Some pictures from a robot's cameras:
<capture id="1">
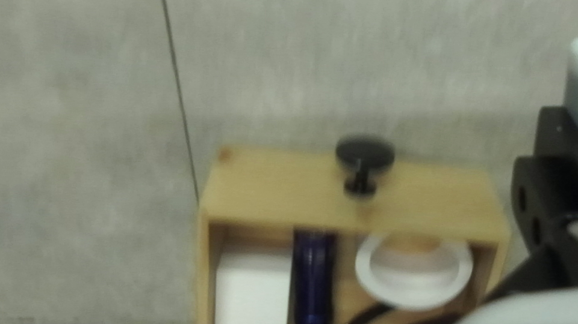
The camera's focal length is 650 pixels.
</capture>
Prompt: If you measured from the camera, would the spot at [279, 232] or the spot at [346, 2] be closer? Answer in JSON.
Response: {"value": "spot at [346, 2]"}

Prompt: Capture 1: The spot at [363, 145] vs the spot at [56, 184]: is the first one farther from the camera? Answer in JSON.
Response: {"value": false}

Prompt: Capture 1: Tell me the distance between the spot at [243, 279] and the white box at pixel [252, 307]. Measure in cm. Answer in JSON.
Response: {"value_cm": 1.8}

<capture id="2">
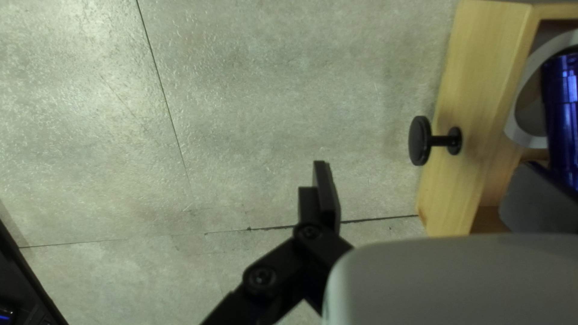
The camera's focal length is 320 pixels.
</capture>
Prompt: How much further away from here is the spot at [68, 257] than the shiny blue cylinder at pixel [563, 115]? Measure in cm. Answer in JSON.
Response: {"value_cm": 13.2}

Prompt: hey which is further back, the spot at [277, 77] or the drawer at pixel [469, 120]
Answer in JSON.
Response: {"value": "spot at [277, 77]"}

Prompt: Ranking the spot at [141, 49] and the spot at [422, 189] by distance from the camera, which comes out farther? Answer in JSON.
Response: {"value": "spot at [422, 189]"}

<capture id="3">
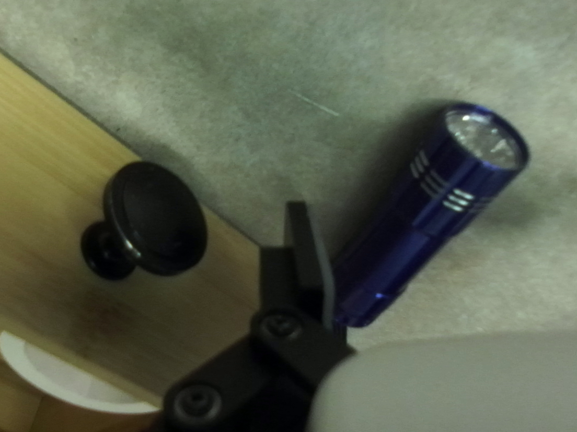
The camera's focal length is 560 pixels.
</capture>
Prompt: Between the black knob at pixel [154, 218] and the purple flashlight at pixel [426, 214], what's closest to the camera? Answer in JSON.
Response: {"value": "black knob"}

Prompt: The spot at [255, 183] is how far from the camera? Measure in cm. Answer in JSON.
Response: {"value_cm": 18.7}

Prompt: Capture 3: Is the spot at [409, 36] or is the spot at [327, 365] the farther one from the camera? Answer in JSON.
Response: {"value": "spot at [409, 36]"}

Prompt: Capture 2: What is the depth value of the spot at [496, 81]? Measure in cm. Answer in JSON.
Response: {"value_cm": 15.3}

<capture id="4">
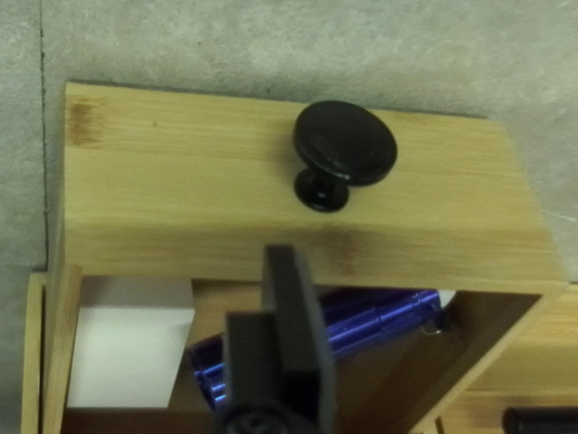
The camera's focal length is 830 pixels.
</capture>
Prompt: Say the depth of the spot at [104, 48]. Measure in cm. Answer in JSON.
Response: {"value_cm": 25.3}

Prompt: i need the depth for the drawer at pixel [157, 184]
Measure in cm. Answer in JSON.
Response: {"value_cm": 23.9}

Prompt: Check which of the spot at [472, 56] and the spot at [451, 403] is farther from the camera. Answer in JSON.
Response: {"value": "spot at [451, 403]"}

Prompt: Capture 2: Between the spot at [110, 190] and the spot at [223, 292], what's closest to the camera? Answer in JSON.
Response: {"value": "spot at [110, 190]"}

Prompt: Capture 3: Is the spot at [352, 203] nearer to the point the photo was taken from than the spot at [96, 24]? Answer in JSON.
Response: {"value": false}

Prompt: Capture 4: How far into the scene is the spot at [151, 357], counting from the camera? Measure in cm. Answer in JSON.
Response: {"value_cm": 29.6}

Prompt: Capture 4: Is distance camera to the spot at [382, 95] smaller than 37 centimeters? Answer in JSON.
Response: {"value": true}

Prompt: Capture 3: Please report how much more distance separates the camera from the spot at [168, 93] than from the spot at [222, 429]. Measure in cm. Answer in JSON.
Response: {"value_cm": 6.8}

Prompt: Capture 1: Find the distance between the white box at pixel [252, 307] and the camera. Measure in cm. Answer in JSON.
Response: {"value_cm": 39.1}

